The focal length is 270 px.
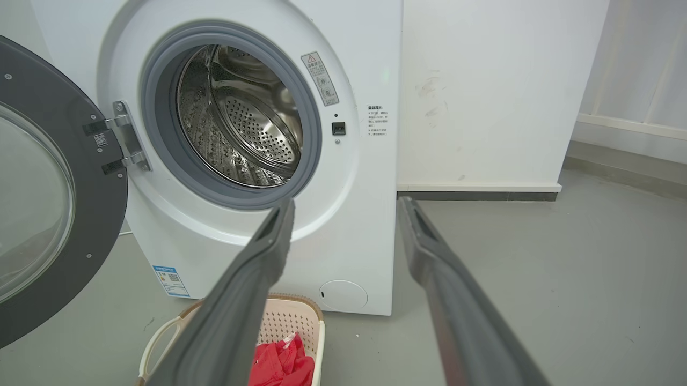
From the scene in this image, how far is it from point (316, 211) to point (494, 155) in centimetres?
81.4

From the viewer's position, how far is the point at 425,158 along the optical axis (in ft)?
3.487

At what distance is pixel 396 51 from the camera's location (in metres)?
0.365

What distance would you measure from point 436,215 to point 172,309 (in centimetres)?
93.7

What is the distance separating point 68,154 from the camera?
41.8cm

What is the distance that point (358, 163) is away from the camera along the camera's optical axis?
1.494 feet

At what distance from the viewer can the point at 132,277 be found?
873 mm

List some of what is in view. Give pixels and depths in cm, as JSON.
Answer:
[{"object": "hinge", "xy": [125, 140], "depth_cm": 50.7}]

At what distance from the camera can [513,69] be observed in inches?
34.22

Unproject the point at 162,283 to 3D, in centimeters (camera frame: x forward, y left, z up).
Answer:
(71.7, 48.5, -24.9)

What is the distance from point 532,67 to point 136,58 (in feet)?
3.570

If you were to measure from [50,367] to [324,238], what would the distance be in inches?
30.09

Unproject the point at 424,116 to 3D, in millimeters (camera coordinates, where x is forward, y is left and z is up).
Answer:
(987, -314, 286)

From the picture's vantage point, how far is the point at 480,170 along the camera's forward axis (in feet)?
3.432

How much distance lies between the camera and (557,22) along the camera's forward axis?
788mm

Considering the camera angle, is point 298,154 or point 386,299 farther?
point 298,154

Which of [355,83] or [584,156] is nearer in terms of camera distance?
[355,83]

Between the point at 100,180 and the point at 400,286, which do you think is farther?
the point at 400,286
